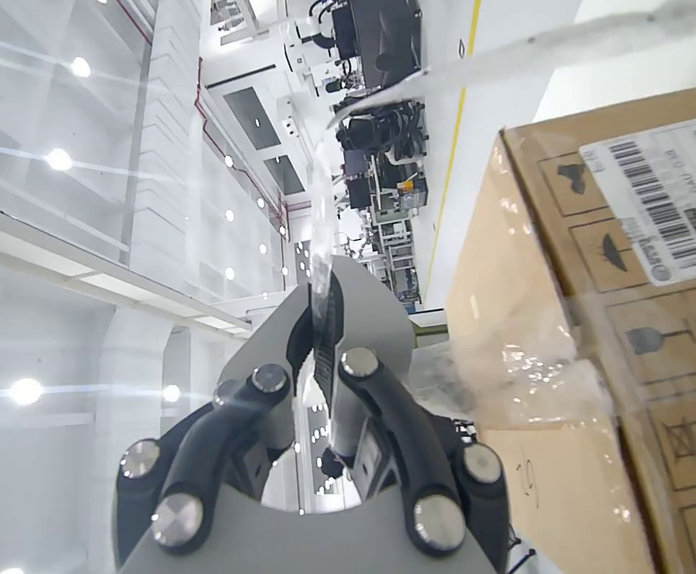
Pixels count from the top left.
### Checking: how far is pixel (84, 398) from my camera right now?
11.4 feet

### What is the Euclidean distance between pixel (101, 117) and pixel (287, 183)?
11.7 feet

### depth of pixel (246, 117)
19.8 feet

